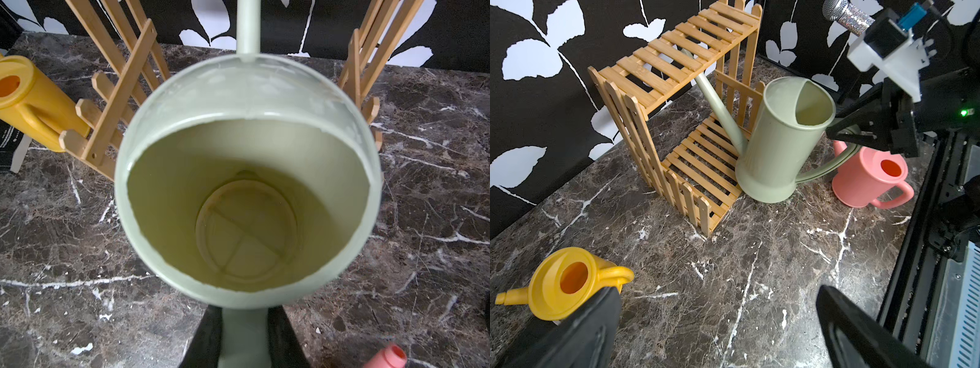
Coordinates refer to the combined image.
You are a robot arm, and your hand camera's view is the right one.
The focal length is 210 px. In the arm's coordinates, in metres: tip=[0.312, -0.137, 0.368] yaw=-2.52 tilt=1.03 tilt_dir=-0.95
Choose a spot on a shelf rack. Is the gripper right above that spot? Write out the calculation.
Shelf rack: at (682, 57)
Spot straight below the gripper: (717, 312)
Gap right in the image: about -0.051 m
Gap up in the image: about 0.306 m
Image right, in the arm's axes = (cos(yaw), sin(yaw)) = (cos(-2.52), sin(-2.52)) = (-0.813, -0.582)
Image up, in the arm's axes = (-sin(yaw), cos(yaw)) = (0.582, -0.813)
Move = gap right * image right + gap up * image up = -0.051 * (-0.813, -0.582) + 0.306 * (0.582, -0.813) = (0.220, -0.219) m
Target = tip + move = (0.312, -0.137) + (0.220, -0.219) = (0.532, -0.356) m
Length of the move = sqrt(0.220^2 + (-0.219)^2) = 0.310 m
Lined up (within 0.02 m)? 0.310 >= 0.02, so no
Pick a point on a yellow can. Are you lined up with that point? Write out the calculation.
Yellow can: at (562, 283)
Spot straight below the gripper: (717, 312)
Gap right in the image: about -0.232 m
Gap up in the image: about 0.032 m
Image right, in the arm's axes = (cos(yaw), sin(yaw)) = (cos(-2.52), sin(-2.52)) = (-0.813, -0.582)
Image up, in the arm's axes = (-sin(yaw), cos(yaw)) = (0.582, -0.813)
Move = gap right * image right + gap up * image up = -0.232 * (-0.813, -0.582) + 0.032 * (0.582, -0.813) = (0.207, 0.109) m
Target = tip + move = (0.312, -0.137) + (0.207, 0.109) = (0.519, -0.028) m
Length of the move = sqrt(0.207^2 + 0.109^2) = 0.234 m
Lined up (within 0.02 m)? 0.234 >= 0.02, so no
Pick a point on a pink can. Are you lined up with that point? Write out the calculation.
Pink can: at (870, 178)
Spot straight below the gripper: (717, 312)
Gap right in the image: about 0.312 m
Gap up in the image: about 0.212 m
Image right, in the arm's axes = (cos(yaw), sin(yaw)) = (cos(-2.52), sin(-2.52)) = (-0.813, -0.582)
Image up, in the arm's axes = (-sin(yaw), cos(yaw)) = (0.582, -0.813)
Move = gap right * image right + gap up * image up = 0.312 * (-0.813, -0.582) + 0.212 * (0.582, -0.813) = (-0.130, -0.354) m
Target = tip + move = (0.312, -0.137) + (-0.130, -0.354) = (0.182, -0.491) m
Length of the move = sqrt((-0.130)^2 + (-0.354)^2) = 0.377 m
Lined up (within 0.02 m)? 0.377 >= 0.02, so no
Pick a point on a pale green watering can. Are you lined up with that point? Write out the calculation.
Pale green watering can: at (779, 144)
Spot straight below the gripper: (717, 312)
Gap right in the image: about 0.100 m
Gap up in the image: about 0.211 m
Image right, in the arm's axes = (cos(yaw), sin(yaw)) = (cos(-2.52), sin(-2.52)) = (-0.813, -0.582)
Image up, in the arm's axes = (-sin(yaw), cos(yaw)) = (0.582, -0.813)
Move = gap right * image right + gap up * image up = 0.100 * (-0.813, -0.582) + 0.211 * (0.582, -0.813) = (0.042, -0.230) m
Target = tip + move = (0.312, -0.137) + (0.042, -0.230) = (0.354, -0.367) m
Length of the move = sqrt(0.042^2 + (-0.230)^2) = 0.234 m
Lined up (within 0.02 m)? 0.234 >= 0.02, so no
